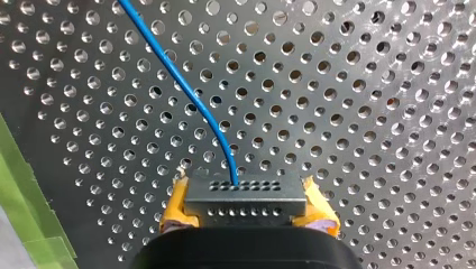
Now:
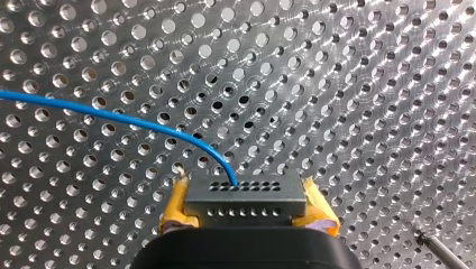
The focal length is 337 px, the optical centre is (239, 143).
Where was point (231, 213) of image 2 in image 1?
moved
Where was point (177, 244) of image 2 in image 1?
on the gripper
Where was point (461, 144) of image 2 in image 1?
out of view
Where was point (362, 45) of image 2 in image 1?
out of view
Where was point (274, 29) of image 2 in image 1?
out of view
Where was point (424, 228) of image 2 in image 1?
out of view
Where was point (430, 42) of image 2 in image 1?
out of view
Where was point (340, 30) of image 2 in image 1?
out of view
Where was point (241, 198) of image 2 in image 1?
moved
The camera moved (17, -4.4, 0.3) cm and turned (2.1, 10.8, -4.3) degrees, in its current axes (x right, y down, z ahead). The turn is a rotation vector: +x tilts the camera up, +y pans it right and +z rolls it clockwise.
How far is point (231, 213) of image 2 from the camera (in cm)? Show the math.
Match in image 1: it moved, so can't triangulate
Estimated depth ≈ 11.4 cm
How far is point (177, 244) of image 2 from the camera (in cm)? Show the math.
Match in image 1: it moves with the camera, so can't triangulate
Estimated depth ≈ 8.3 cm
